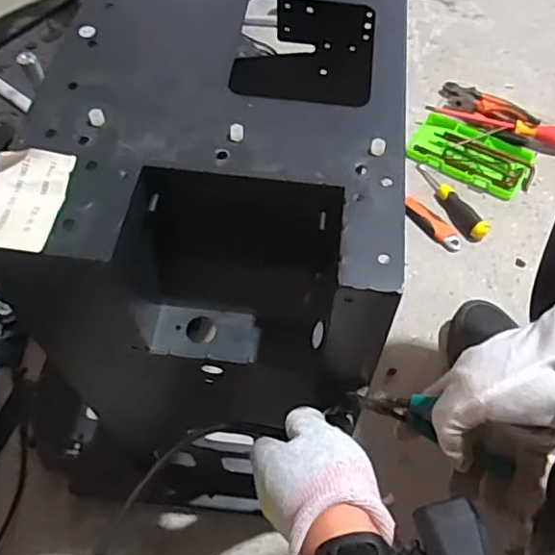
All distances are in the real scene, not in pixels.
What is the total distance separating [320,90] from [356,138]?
1.017ft

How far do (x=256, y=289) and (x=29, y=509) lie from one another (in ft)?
1.632

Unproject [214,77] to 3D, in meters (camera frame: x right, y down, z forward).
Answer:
(-0.040, -0.127, 0.379)

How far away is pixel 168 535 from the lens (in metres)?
0.711

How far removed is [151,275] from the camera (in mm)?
410

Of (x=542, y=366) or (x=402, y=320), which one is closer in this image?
(x=542, y=366)

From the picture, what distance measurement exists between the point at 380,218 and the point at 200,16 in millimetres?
205

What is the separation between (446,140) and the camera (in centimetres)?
96.7

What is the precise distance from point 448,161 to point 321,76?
400 millimetres

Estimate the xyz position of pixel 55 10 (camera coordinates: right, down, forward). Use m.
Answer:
(-0.386, -0.466, 1.045)

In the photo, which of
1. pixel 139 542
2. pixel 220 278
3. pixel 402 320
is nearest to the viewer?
pixel 220 278

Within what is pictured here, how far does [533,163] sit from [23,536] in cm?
87.2

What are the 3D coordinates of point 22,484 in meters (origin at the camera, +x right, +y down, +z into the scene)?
(-0.302, 0.245, 0.756)

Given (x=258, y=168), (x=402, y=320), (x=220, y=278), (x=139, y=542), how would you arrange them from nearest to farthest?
1. (x=258, y=168)
2. (x=220, y=278)
3. (x=139, y=542)
4. (x=402, y=320)

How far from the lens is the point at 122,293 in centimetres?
41.5

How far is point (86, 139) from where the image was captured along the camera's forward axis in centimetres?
35.0

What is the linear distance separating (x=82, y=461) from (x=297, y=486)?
49.4 cm

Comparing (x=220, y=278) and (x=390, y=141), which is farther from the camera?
(x=220, y=278)

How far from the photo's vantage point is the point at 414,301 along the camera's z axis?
2.742ft

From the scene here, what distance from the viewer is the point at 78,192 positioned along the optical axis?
0.330 metres

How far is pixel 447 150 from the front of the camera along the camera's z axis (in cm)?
96.1

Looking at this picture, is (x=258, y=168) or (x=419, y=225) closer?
(x=258, y=168)

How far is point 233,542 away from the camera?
2.309 feet
